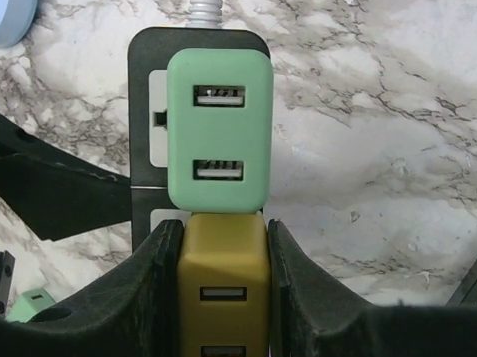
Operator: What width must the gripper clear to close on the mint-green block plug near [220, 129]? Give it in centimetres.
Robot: Probably around 2.6 cm.
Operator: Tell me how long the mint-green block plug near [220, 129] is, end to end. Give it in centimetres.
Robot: 4.1 cm.
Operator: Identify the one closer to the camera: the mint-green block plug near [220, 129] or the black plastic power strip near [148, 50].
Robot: It looks like the mint-green block plug is nearer.
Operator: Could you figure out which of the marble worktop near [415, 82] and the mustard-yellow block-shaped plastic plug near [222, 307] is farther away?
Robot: The marble worktop is further away.
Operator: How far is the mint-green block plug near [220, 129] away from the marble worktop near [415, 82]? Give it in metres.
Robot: That's roughly 0.214 m.
